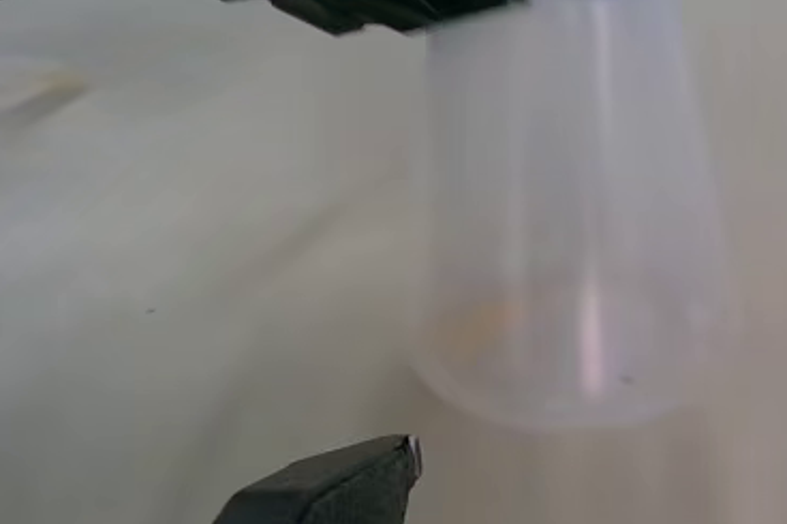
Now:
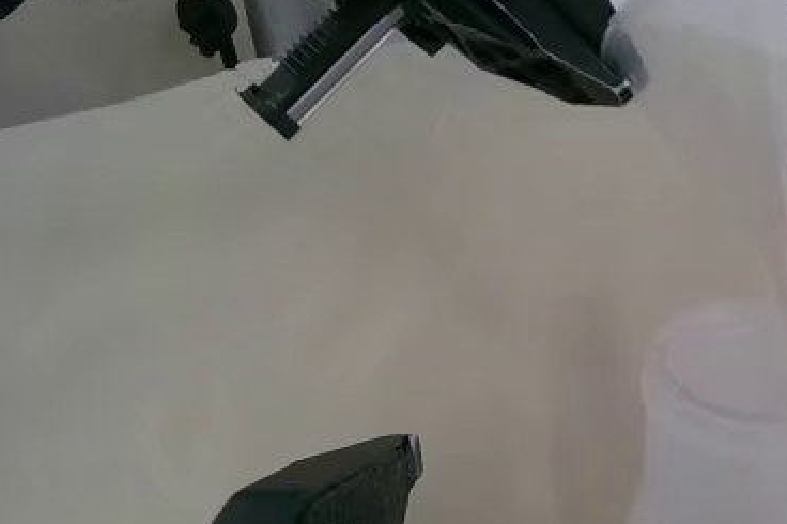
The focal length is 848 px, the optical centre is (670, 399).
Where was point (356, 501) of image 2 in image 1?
on the gripper
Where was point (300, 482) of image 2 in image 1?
on the gripper
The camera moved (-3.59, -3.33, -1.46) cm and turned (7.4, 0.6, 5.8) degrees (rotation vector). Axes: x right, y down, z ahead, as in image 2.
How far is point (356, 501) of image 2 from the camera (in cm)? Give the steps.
Same point in image 1: it moves with the camera, so can't triangulate
Depth ≈ 8.0 cm
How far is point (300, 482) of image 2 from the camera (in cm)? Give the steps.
Same point in image 1: it moves with the camera, so can't triangulate
Depth ≈ 7.5 cm
